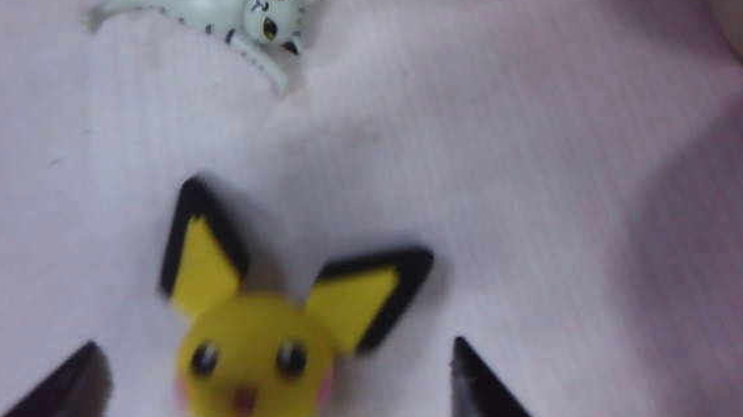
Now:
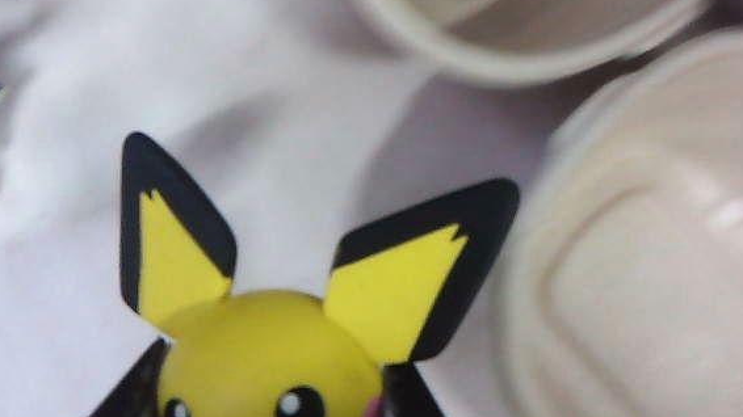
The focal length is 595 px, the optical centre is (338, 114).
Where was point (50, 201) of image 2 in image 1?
[342, 110]
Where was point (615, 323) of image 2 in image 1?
out of view
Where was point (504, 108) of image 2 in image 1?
out of view
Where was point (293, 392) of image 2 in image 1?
moved
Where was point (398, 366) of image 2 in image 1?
on the gripper
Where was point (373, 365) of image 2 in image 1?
moved
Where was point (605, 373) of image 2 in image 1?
out of view
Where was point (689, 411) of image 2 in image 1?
out of view
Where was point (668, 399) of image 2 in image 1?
out of view
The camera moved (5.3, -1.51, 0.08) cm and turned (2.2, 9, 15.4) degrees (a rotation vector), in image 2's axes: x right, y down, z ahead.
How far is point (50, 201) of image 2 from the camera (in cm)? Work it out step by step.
In image 1: (342, 110)
Lens distortion: small
Without the rotation = (342, 110) rotated by (-2.2, -9, -15.4) degrees = (251, 144)
Parallax in x = 251 − 50 = 201 px
Pixels from centre = 251 − 338 = -87 px
Depth = (focal length × move right − pixels from centre × move ahead) ÷ parallax = (595 × 5.3 − (-87) × 0.08) ÷ 201 = (3153.5 − (-6.96)) ÷ 201 = 3160.46 ÷ 201 = 15.7 cm
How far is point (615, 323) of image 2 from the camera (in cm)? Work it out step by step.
In image 1: out of view, so can't triangulate
Depth ≈ 16.5 cm
